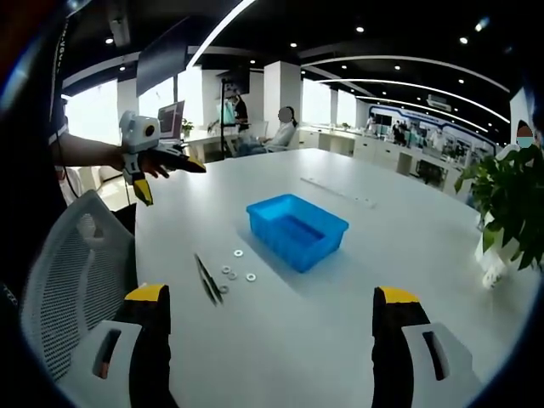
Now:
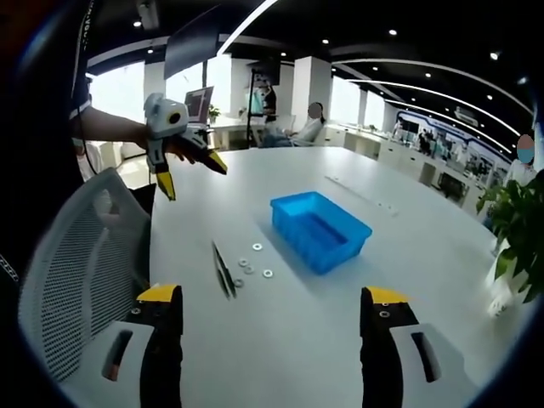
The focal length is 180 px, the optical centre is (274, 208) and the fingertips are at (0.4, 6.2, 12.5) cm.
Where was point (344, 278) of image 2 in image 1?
[326, 273]
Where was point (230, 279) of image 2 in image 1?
[215, 287]
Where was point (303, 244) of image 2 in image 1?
[283, 245]
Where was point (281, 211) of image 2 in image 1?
[258, 216]
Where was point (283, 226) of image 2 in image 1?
[261, 230]
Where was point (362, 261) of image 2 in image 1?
[342, 254]
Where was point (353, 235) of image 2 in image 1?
[330, 230]
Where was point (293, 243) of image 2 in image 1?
[273, 245]
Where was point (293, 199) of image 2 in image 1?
[269, 203]
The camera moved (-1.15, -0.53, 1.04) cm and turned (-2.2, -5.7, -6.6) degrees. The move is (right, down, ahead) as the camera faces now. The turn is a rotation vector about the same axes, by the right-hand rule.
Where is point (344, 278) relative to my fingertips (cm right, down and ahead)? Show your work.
In image 1: (326, 273)
Lens distortion: too large to triangulate
Estimated depth ≈ 25.4 cm
Right of the camera ≈ 11.2 cm
Down from the camera ≈ 11.1 cm
Offset = (right, down, depth) − fingertips = (11.2, 11.1, 25.4) − (0.4, 6.2, 12.5) = (10.8, 4.9, 12.9) cm
Between the fingers? no
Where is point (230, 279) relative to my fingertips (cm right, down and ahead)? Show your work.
In image 1: (215, 287)
Lens distortion: too large to triangulate
Estimated depth ≈ 24.3 cm
Right of the camera ≈ -6.4 cm
Down from the camera ≈ 10.4 cm
Offset = (right, down, depth) − fingertips = (-6.4, 10.4, 24.3) − (0.4, 6.2, 12.5) = (-6.8, 4.2, 11.8) cm
Between the fingers? no
